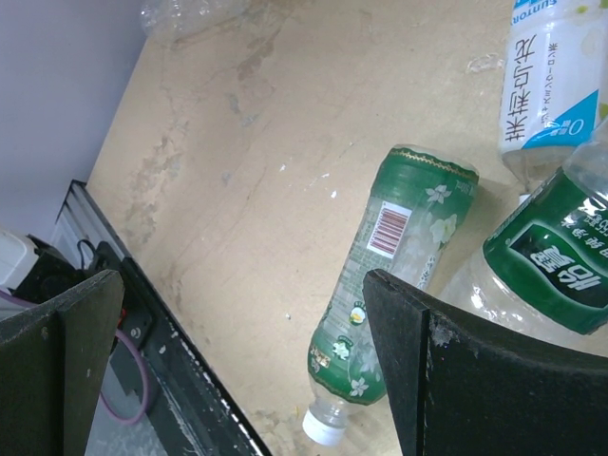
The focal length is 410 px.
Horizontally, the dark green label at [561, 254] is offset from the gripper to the right.
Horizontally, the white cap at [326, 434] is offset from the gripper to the right.
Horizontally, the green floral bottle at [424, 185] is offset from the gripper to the right.
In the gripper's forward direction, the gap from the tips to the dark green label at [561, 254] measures 1.0 inches.
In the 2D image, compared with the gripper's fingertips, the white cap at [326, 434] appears lower.
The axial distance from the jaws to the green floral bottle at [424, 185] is 4.0 inches.
